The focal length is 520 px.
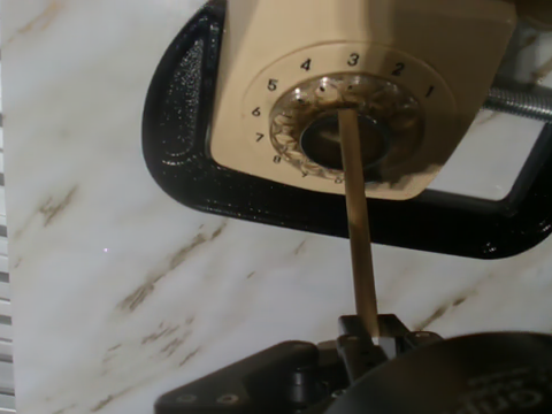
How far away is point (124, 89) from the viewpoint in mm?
335

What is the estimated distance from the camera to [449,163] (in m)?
0.364

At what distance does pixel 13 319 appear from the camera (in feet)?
1.425

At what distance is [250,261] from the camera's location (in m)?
0.405

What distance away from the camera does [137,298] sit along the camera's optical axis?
42.3 centimetres

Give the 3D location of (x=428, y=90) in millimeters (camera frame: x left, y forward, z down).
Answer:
(-70, 241, -54)

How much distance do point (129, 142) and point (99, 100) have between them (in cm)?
3.3

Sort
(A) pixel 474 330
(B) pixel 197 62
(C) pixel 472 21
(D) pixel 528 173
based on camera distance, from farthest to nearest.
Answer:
(A) pixel 474 330 → (D) pixel 528 173 → (B) pixel 197 62 → (C) pixel 472 21

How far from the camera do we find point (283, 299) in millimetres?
425

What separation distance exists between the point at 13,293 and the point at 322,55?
1.080ft

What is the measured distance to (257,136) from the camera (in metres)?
0.281

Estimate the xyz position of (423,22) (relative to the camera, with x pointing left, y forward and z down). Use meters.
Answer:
(-0.062, 0.218, -0.077)

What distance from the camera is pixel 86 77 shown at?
0.332 m

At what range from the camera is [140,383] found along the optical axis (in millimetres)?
474

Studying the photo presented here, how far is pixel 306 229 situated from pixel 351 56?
0.171 m

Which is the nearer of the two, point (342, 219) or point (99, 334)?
point (342, 219)

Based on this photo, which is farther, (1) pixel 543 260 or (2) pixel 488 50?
(1) pixel 543 260

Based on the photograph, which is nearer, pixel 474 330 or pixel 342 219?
pixel 342 219

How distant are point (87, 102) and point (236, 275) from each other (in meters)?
0.168

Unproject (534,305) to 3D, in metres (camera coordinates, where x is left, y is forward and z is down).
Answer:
(-0.213, 0.429, 0.081)

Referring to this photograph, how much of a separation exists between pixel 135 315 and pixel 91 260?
0.062 metres

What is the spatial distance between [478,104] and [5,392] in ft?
1.548

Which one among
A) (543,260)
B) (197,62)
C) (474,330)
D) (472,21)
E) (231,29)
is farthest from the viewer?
(474,330)
